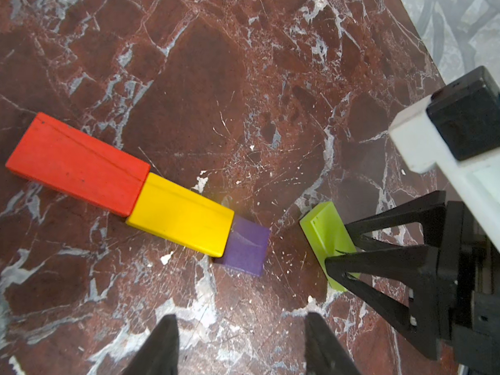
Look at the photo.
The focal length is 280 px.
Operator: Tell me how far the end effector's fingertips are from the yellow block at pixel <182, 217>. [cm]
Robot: 8.2
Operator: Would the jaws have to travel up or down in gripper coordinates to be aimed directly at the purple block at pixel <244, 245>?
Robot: down
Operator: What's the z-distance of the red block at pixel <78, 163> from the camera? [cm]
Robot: 14.4
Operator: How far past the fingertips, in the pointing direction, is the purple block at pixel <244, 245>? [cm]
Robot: 7.9
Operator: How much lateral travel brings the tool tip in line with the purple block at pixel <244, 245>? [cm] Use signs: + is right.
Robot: +0.2
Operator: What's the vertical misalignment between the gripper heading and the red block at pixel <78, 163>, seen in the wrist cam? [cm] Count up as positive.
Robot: +2.6
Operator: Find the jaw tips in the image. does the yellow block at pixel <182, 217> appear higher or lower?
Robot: higher
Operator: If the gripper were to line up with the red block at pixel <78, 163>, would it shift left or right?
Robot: left
